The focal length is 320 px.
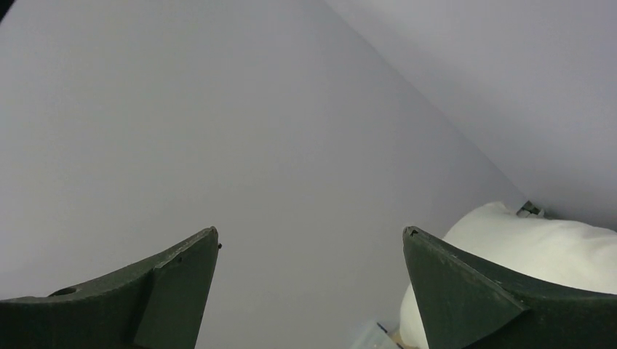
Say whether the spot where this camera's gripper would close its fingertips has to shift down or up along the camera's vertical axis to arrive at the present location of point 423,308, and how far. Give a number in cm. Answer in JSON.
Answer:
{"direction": "down", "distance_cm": 2.4}

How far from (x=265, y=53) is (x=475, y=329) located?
664 mm

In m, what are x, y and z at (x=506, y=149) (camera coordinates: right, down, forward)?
(0.370, -0.057, 0.606)

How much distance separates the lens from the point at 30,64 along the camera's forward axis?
0.64m

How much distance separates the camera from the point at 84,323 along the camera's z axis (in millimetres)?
61

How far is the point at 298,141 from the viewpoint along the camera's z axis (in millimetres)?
716

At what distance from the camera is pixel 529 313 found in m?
0.06

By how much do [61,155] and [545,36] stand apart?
0.86 metres

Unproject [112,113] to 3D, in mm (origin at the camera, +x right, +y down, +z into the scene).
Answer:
(-427, -138, 661)

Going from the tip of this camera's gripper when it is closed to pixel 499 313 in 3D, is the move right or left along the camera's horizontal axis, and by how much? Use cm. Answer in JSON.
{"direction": "right", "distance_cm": 4.4}

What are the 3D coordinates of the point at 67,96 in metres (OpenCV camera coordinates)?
(-0.518, -0.173, 0.653)

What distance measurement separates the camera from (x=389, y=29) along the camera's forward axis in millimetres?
537

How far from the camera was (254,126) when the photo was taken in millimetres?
694

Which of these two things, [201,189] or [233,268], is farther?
[233,268]

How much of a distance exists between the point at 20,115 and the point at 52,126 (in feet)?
0.23

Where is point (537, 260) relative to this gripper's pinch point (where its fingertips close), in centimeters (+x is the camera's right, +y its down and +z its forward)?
(28.2, 7.6, 24.4)

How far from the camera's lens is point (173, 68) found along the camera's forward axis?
0.65 metres

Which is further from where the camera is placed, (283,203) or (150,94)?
(283,203)

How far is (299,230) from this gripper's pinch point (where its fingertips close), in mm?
633

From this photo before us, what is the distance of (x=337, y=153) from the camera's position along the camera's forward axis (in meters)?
0.73

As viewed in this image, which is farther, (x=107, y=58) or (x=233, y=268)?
(x=233, y=268)

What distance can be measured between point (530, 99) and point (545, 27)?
0.14 m

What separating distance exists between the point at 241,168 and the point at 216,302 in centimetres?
36.6

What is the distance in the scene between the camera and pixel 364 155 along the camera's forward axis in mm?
737

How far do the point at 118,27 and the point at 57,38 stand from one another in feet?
0.42
